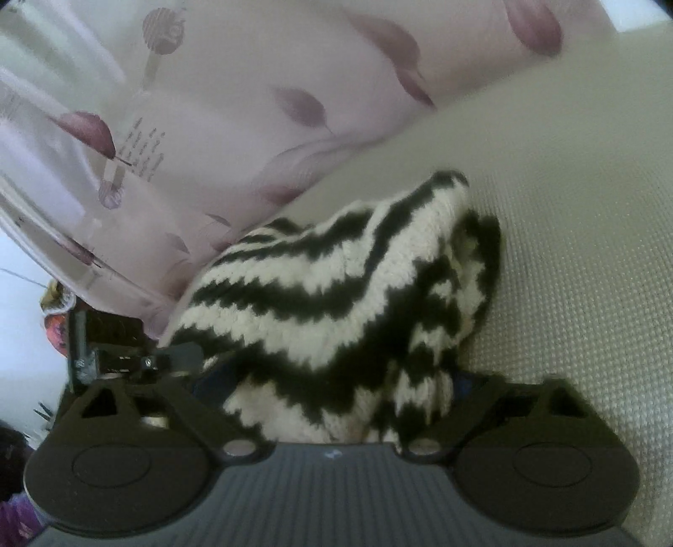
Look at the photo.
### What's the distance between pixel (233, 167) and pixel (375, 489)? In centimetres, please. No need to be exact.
49

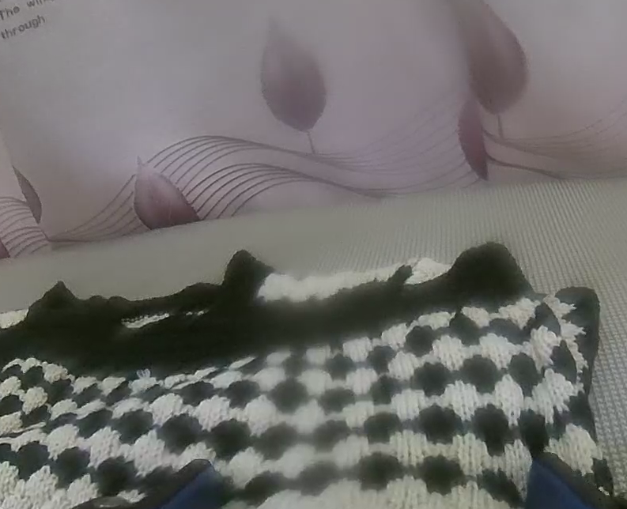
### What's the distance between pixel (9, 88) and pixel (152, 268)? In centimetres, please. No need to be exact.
24

